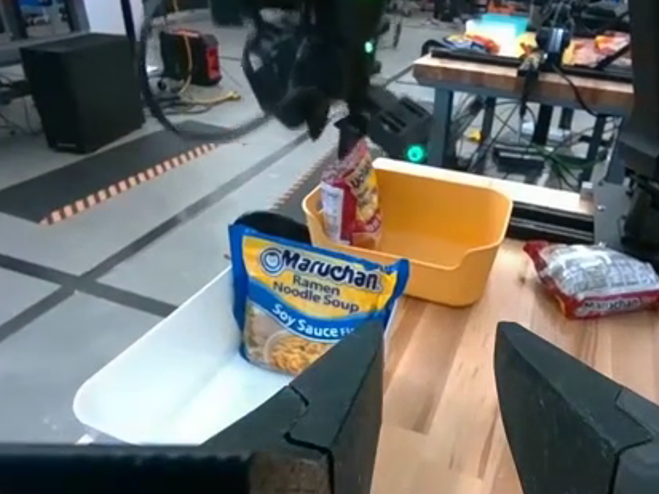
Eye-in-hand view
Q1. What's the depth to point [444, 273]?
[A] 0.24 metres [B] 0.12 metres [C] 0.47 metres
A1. [C] 0.47 metres

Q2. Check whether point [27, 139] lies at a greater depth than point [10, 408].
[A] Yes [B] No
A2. [A] Yes

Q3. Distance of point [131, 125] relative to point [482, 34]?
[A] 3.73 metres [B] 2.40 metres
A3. [B] 2.40 metres

